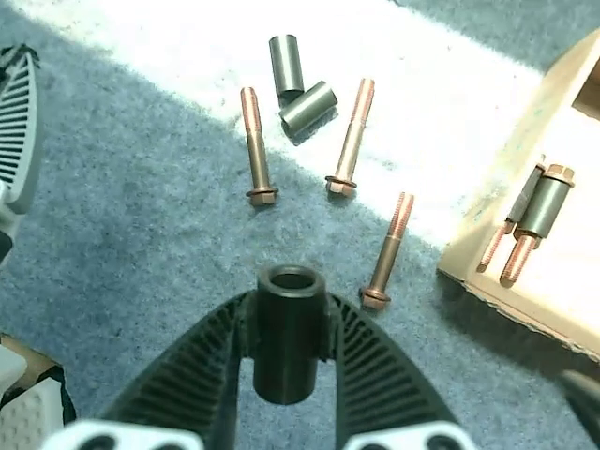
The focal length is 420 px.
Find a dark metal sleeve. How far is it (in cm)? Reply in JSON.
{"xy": [287, 361], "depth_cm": 11.6}
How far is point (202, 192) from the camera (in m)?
0.27
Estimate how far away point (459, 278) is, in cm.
22.1
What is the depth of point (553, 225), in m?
0.26
